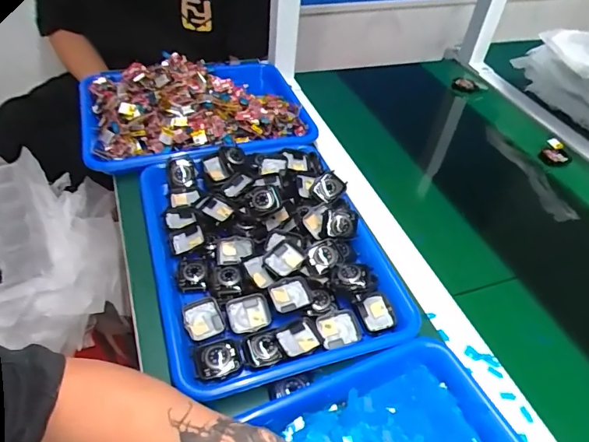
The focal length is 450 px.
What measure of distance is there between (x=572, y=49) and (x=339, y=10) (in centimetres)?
81.9

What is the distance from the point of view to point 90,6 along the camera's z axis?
3.490 feet

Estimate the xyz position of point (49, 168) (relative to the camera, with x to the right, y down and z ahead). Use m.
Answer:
(-0.451, -0.097, 0.822)

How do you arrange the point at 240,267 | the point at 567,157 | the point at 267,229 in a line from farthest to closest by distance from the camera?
the point at 567,157
the point at 267,229
the point at 240,267

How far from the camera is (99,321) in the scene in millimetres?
749

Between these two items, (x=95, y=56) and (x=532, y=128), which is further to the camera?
(x=95, y=56)

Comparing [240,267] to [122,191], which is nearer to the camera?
[240,267]

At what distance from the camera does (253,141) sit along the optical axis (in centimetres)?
64.4

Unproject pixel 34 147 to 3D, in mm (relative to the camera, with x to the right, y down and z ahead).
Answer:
(-491, -139, 843)

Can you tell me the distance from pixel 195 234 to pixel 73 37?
2.621 feet

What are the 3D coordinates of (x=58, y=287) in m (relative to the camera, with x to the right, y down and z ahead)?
(-0.346, 0.098, 0.653)

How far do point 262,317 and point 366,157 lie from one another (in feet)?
2.60

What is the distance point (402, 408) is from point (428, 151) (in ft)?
2.81

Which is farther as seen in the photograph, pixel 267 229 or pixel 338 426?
pixel 267 229

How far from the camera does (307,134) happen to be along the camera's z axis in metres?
0.65

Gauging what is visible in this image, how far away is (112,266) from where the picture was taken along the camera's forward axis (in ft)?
2.24

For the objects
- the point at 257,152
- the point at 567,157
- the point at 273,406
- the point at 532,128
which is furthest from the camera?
the point at 532,128

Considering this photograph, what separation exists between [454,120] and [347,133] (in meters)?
0.25

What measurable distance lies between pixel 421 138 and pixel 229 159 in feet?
2.31

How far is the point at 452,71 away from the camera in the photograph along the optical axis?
3.197ft

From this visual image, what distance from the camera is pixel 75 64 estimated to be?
3.597 ft

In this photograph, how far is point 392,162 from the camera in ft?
3.85

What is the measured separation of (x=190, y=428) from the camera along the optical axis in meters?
0.33
